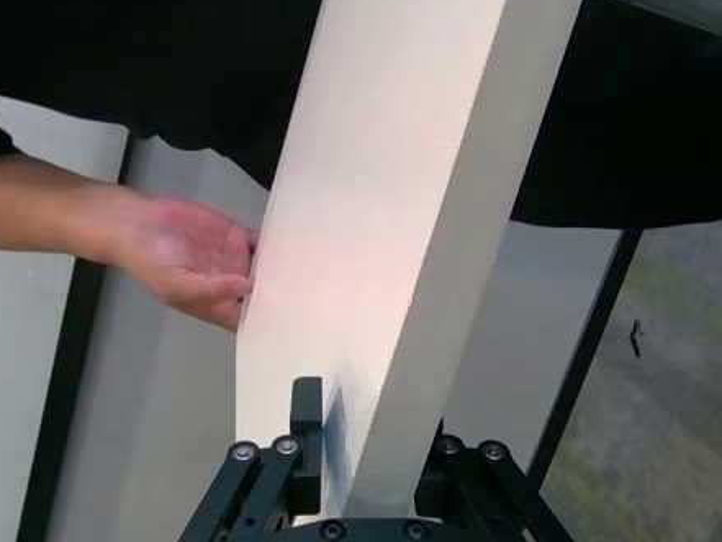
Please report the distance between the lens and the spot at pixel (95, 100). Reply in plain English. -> I'd estimate 52.5 centimeters.
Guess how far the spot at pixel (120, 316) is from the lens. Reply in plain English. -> Close to 116.7 centimeters.
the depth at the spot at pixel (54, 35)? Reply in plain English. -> Somewhere near 46.3 centimeters.
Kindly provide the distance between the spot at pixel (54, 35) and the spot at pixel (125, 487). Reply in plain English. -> About 104.4 centimeters apart.
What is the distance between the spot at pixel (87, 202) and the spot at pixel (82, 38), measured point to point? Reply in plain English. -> My estimate is 12.6 centimeters.
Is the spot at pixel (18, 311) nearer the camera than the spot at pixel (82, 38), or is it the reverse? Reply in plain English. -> the spot at pixel (82, 38)
